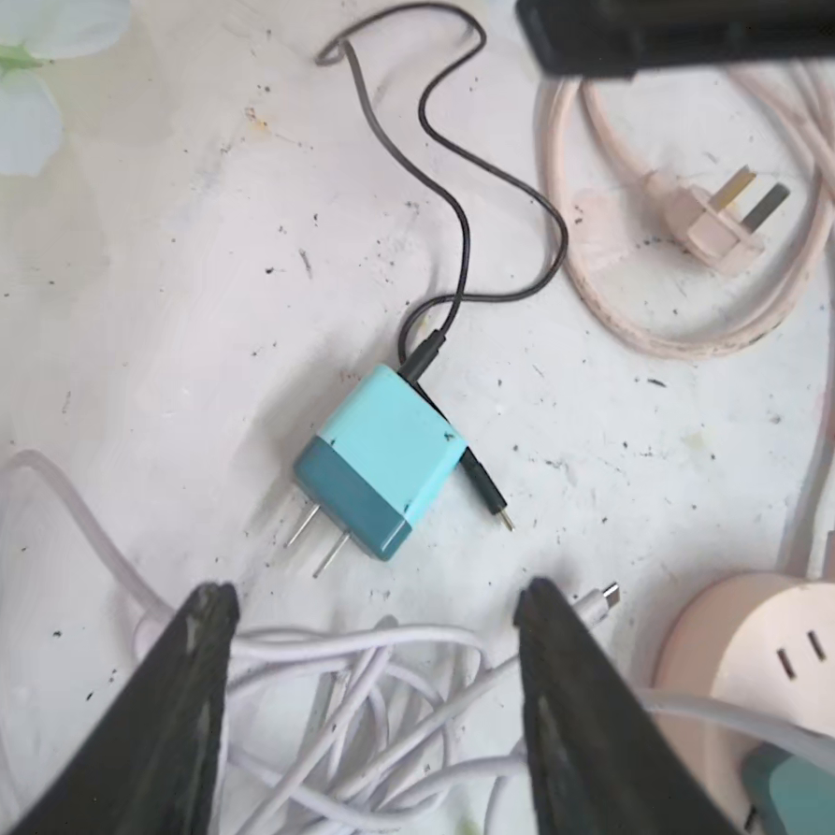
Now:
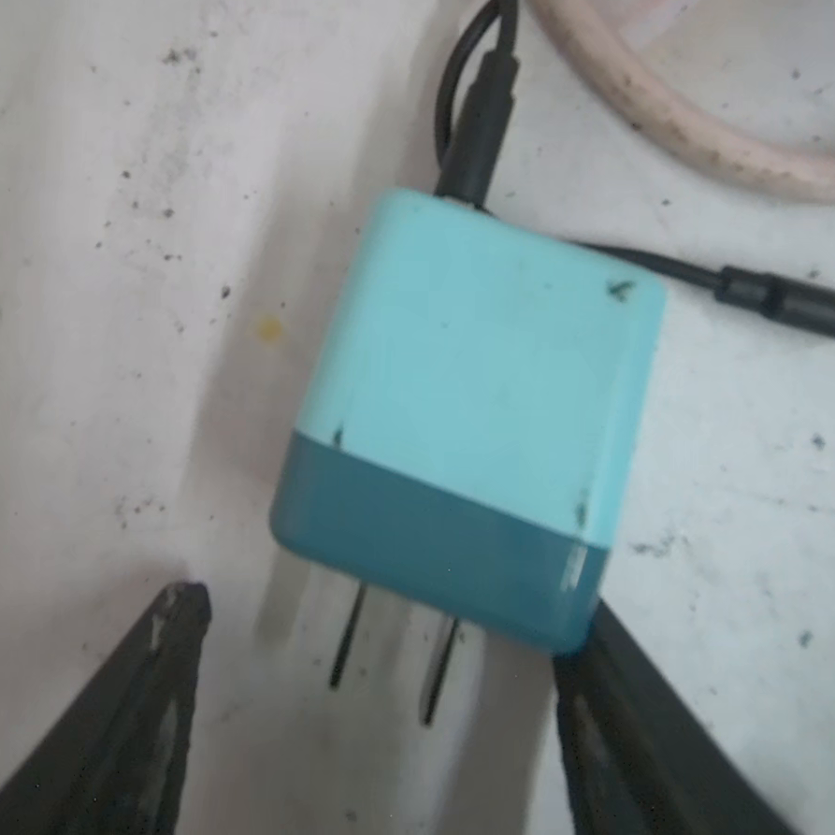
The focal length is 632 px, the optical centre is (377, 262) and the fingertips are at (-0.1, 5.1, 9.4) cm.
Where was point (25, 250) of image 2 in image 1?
[328, 256]
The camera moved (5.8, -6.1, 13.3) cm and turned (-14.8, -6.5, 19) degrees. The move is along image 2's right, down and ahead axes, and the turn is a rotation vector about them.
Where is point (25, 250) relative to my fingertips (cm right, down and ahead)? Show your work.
Match in image 1: (328, 256)
Lens distortion: small
Corrected for the turn = (328, 256) rotated by (14.8, 6.5, -19) degrees = (372, 97)
Shift in x = 372 - 25 = 347 px
Pixels from centre = 372 - 377 = -5 px
Depth = (focal length × move right - pixels from centre × move ahead) / shift = (632 × 5.8 - (-5) × 13.3) / 347 = (3665.6 - (-66.5)) / 347 = 3732.1 / 347 = 10.8 cm
Right of the camera = (x - centre x) × depth / focal length = (25 - 377) × 10.8 / 632 = -6.0 cm
Down from the camera = (y - centre y) × depth / focal length = (250 - 262) × 10.8 / 632 = -0.2 cm
From the fingertips = (right, down, depth) - fingertips = (-6.0, -0.2, 10.8) - (-0.1, 5.1, 9.4) = (-5.9, -5.3, 1.4) cm
Would closing now pinch that exact spot? no
